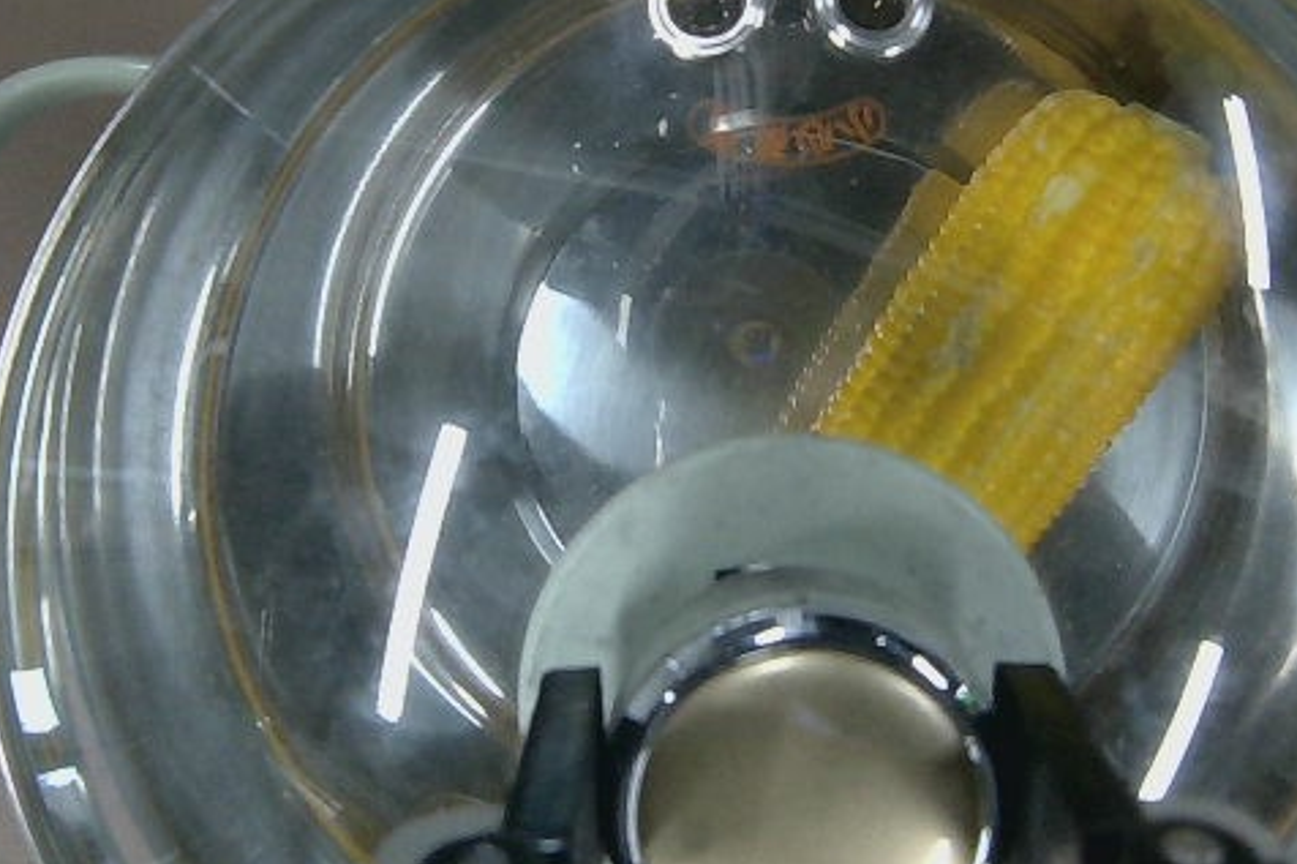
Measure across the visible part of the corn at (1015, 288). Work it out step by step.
True span ≈ 5.1 cm
Edges: (935, 232), (1154, 386)
Span in pixels = √((1154 - 935)² + (386 - 232)²) = 268 px
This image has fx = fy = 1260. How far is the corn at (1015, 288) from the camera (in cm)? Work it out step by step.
Depth = focal length × true span / span in pixels = 1260 × 5.1 / 268 = 24.0 cm
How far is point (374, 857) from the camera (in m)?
0.23
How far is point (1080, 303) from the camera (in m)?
0.24
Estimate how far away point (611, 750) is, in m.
0.14
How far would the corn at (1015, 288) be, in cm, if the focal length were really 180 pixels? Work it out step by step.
Depth = focal length × true span / span in pixels = 180 × 5.1 / 268 = 3.4 cm
